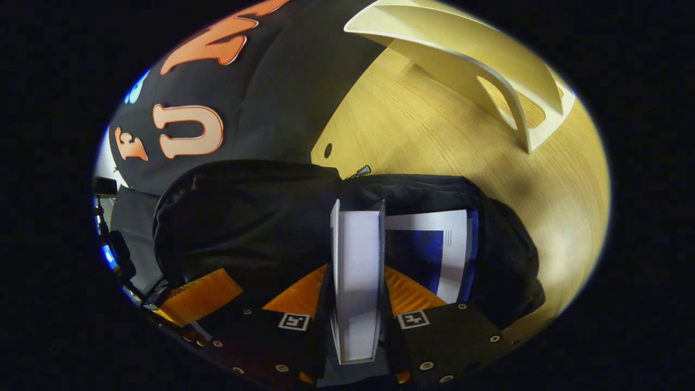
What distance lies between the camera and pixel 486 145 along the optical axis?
0.479ft

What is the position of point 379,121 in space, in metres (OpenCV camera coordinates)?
(0.064, -0.188, 0.330)

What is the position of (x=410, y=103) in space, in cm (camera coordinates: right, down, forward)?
(11.0, -19.8, 25.3)

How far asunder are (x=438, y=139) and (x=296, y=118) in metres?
0.492

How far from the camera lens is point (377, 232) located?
0.114 m

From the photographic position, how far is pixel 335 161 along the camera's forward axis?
0.494m

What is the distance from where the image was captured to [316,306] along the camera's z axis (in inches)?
3.19

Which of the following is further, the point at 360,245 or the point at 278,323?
the point at 360,245

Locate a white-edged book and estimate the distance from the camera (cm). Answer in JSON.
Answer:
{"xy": [355, 271], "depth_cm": 10.7}

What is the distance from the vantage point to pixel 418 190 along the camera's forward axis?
200 mm

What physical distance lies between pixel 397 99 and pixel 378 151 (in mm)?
133

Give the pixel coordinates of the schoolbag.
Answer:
(244, 218)

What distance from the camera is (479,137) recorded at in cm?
15.3

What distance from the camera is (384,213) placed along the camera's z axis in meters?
0.110

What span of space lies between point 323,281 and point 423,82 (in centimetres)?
36.0

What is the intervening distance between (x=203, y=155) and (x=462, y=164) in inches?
31.62

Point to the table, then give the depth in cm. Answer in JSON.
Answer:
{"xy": [435, 146], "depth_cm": 21.5}

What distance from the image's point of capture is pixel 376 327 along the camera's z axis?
92 mm

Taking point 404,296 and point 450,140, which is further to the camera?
point 450,140

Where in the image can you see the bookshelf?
[478,64]

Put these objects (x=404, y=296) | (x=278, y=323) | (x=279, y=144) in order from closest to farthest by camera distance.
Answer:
(x=278, y=323) → (x=404, y=296) → (x=279, y=144)
